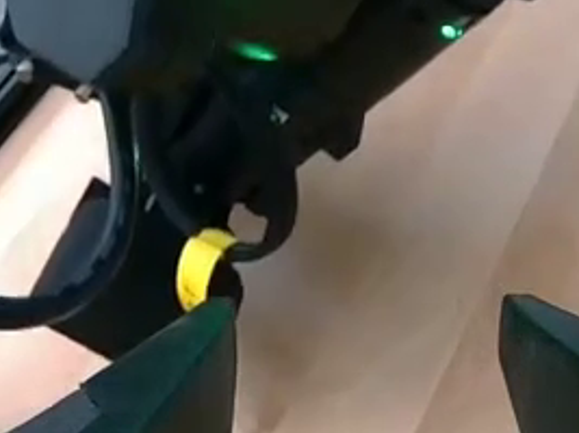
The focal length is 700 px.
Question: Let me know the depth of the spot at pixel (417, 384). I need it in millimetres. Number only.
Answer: 242

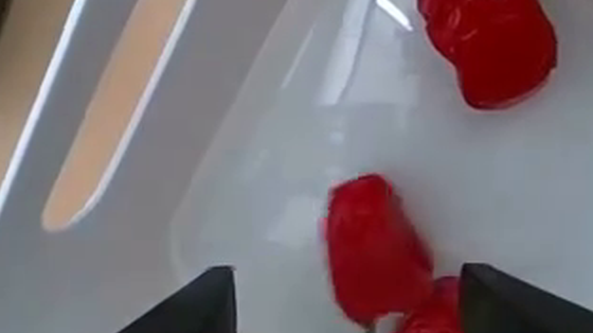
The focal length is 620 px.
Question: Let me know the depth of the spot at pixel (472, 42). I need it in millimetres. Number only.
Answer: 136

